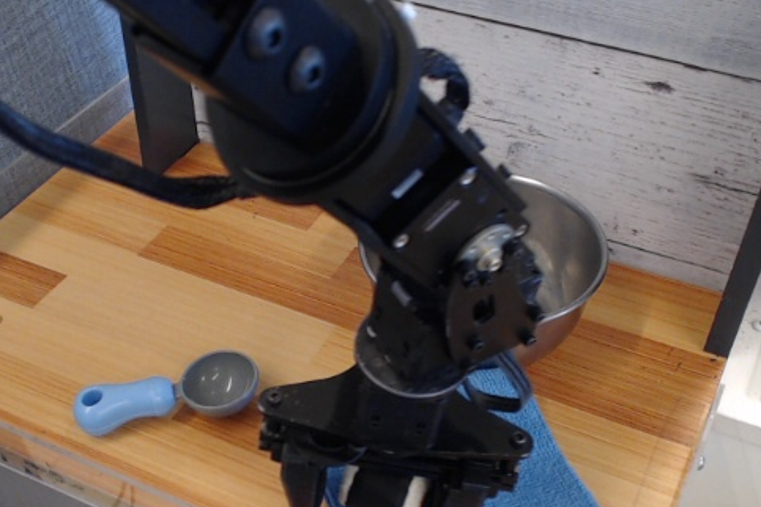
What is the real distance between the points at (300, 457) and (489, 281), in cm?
12.3
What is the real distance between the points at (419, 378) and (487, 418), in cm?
6.2
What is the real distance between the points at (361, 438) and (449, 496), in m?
0.05
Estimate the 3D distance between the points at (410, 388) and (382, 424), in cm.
3.4
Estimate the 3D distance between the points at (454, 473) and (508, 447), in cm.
2.6
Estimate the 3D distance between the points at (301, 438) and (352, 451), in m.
0.02
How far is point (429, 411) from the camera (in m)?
0.33
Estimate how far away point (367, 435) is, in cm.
34.4
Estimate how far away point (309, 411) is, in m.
0.35
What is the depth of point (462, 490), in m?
0.36
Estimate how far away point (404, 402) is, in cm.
32.6
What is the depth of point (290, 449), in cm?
35.9
